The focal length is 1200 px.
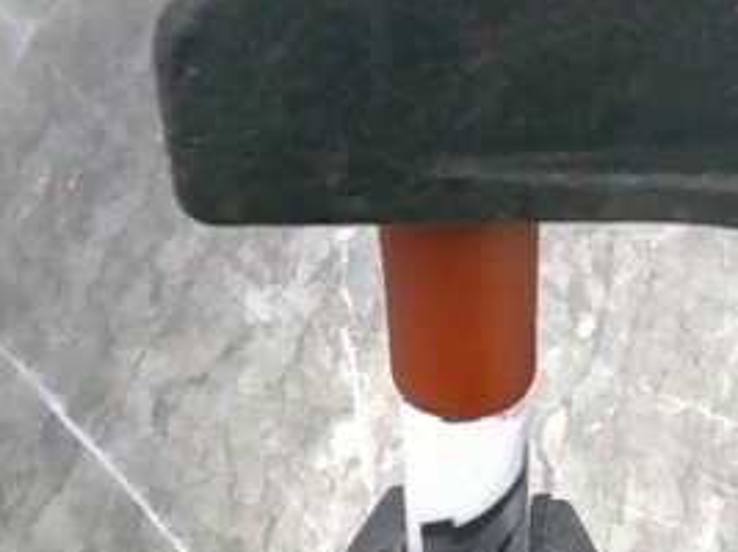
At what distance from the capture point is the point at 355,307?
402 mm

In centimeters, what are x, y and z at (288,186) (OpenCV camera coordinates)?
(-0.4, -0.5, 6.4)

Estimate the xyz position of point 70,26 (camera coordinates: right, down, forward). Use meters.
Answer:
(-0.102, -0.087, 0.447)

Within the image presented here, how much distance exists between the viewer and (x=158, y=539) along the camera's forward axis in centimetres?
36.2

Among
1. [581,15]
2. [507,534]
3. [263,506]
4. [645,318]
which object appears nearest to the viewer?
[581,15]

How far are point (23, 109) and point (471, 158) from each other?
0.39 metres

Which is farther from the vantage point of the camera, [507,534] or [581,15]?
[507,534]

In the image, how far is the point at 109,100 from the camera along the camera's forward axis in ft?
1.42

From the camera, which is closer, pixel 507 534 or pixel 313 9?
pixel 313 9

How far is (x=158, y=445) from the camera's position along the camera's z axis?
0.38m

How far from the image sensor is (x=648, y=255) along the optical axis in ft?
1.37

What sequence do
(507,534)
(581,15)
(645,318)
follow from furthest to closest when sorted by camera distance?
(645,318) > (507,534) > (581,15)

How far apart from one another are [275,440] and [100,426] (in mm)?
53

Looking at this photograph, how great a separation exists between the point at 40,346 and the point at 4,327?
13 mm

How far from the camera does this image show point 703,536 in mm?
369

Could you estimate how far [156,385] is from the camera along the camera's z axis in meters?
0.39

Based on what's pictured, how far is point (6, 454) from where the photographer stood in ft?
1.22

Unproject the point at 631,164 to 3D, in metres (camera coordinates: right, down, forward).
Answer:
(0.014, -0.006, 0.064)

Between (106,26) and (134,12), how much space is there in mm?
11

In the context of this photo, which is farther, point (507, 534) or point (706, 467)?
point (706, 467)

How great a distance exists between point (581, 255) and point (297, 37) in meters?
0.36

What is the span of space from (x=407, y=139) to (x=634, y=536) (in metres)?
0.33

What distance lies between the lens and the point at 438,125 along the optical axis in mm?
62
